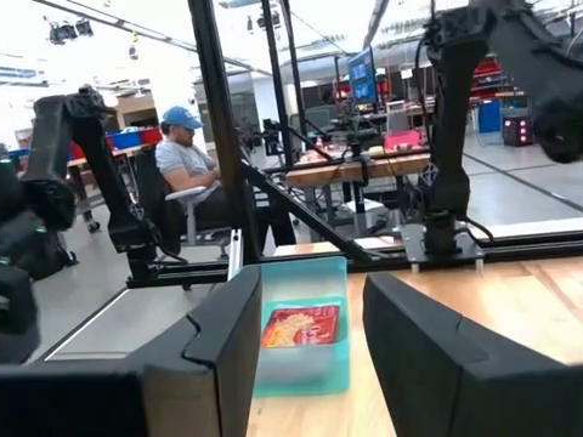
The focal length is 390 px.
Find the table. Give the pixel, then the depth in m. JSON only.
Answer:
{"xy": [451, 318], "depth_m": 0.074}

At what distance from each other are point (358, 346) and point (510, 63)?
15.05 inches

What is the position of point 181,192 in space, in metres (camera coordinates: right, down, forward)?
(-0.698, -0.166, 2.471)

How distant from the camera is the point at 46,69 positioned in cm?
459.8

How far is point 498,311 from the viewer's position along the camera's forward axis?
549 mm

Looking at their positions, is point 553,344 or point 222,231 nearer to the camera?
point 553,344

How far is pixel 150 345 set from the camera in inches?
2.48

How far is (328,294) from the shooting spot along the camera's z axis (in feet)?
2.168

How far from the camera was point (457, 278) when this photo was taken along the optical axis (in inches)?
26.01

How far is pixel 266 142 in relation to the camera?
2.849 meters

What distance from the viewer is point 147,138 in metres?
4.961

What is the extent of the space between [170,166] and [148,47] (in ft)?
9.928

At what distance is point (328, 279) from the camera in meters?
0.670

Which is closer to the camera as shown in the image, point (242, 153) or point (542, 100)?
point (542, 100)

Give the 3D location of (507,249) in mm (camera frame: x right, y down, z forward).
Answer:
(377, 54, 701)

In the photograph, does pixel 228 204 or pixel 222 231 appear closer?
pixel 228 204

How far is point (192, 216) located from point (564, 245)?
2.168 m

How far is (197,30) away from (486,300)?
24.99 inches
